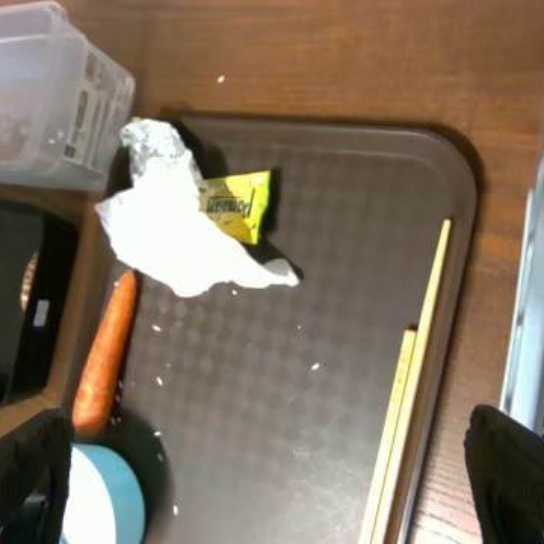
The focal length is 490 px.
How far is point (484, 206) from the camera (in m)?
0.302
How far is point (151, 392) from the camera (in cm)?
39.2
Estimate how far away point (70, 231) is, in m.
0.445
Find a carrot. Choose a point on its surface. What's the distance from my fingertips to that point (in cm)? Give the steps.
Where the fingertips would meet: at (275, 449), depth ≈ 9.5 cm
Carrot: at (102, 370), depth ≈ 39.1 cm
Forward = object depth - fingertip depth = 39.1 - 9.5 = 29.6 cm
Right of the fingertips ≈ -13.9 cm
Down from the fingertips ≈ 4.6 cm
Straight-line distance = √(forward² + right² + down²) = √(29.6² + (-13.9)² + 4.6²) = 33.0 cm
